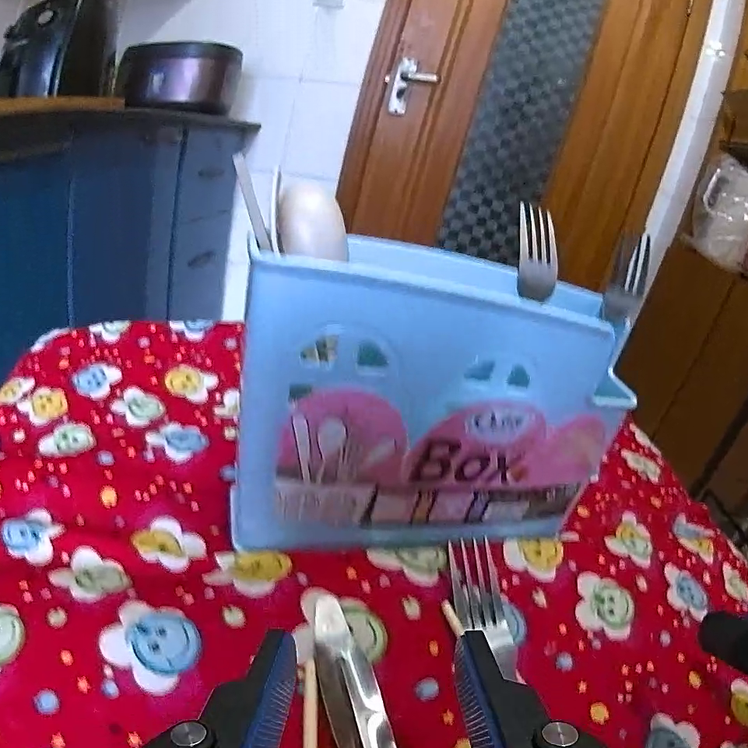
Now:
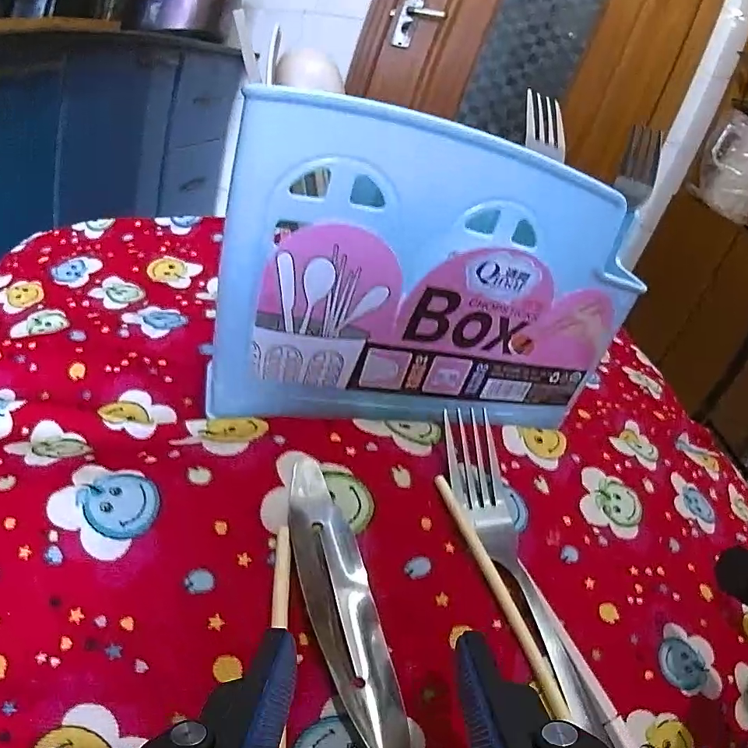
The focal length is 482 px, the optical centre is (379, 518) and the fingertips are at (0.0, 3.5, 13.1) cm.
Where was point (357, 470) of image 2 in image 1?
[372, 604]
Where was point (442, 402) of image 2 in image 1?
[447, 528]
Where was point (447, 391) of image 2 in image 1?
[452, 519]
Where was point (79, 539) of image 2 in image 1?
[132, 674]
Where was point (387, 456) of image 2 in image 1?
[398, 588]
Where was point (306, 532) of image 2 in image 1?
[329, 665]
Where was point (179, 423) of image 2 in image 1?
[209, 556]
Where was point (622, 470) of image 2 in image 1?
[616, 571]
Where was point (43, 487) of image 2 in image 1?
[92, 623]
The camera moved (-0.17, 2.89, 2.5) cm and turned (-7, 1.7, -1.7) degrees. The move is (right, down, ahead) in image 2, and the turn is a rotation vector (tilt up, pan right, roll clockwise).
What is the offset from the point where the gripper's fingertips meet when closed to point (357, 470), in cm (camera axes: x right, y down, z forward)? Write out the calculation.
Same point in image 1: (372, 604)
Lens distortion: small
With the camera's turn undone = (372, 604) rotated by (7, -1.7, 1.7) degrees = (356, 544)
Shift in y = 544 - 470 = 74 px
Pixels from centre = 544 - 518 = 26 px
Depth = (focal length * move down - pixels from centre * move ahead) / shift = (482 * 2.89 - 26 * 2.5) / 74 = (1392.98 - 65) / 74 = 1327.98 / 74 = 17.9 cm
Right of the camera = (x - centre x) * depth / focal length = (357 - 379) * 17.9 / 482 = -0.8 cm
Down from the camera = (y - centre y) * depth / focal length = (470 - 518) * 17.9 / 482 = -1.8 cm
From the fingertips = (right, down, depth) - fingertips = (-0.8, -1.8, 17.9) - (0.0, 3.5, 13.1) = (-0.8, -5.3, 4.8) cm
If I closed now, would that point be between the fingertips? no
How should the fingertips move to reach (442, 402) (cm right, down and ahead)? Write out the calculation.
Same point in image 1: (447, 528)
Lens distortion: small
With the camera's turn undone = (447, 528) rotated by (7, -1.7, 1.7) degrees = (433, 471)
Shift in y = 471 - 402 = 69 px
Pixels from centre = 471 - 518 = -47 px
Depth = (focal length * move down - pixels from centre * move ahead) / shift = (482 * 2.89 - (-47) * 2.5) / 69 = (1392.98 - (-117.5)) / 69 = 1510.48 / 69 = 21.9 cm
Right of the camera = (x - centre x) * depth / focal length = (442 - 379) * 21.9 / 482 = 2.9 cm
Down from the camera = (y - centre y) * depth / focal length = (402 - 518) * 21.9 / 482 = -5.3 cm
From the fingertips = (right, down, depth) - fingertips = (2.9, -5.3, 21.9) - (0.0, 3.5, 13.1) = (2.9, -8.8, 8.8) cm
If I closed now, would that point be between the fingertips? no
